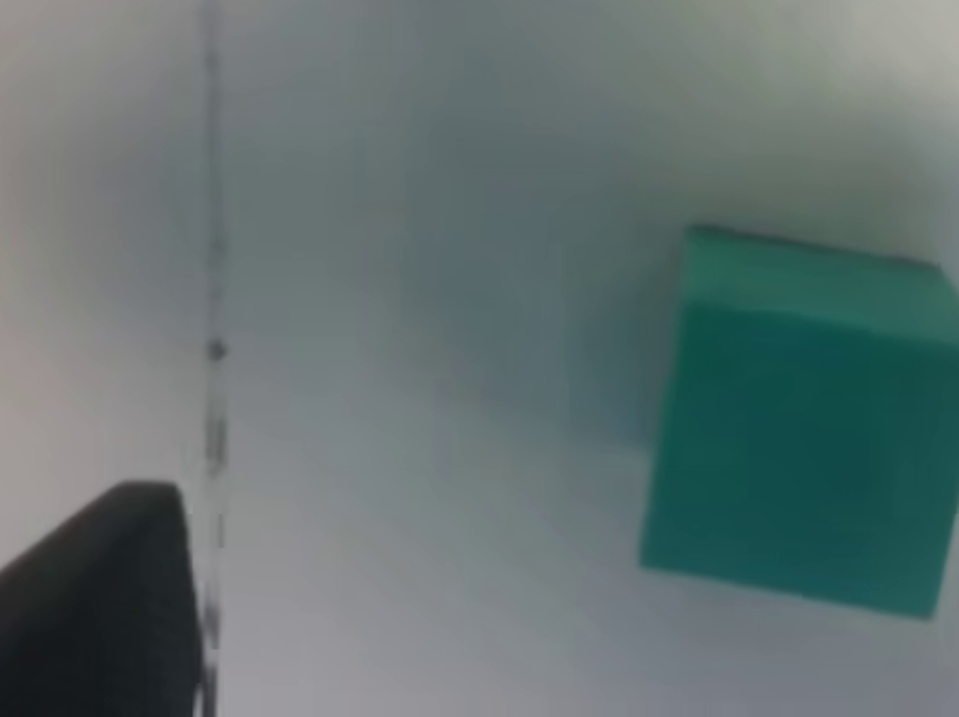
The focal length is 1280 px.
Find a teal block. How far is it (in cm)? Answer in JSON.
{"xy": [826, 388], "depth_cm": 17.4}
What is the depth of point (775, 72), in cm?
20.2
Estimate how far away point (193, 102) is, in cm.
21.2
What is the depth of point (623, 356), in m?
0.216
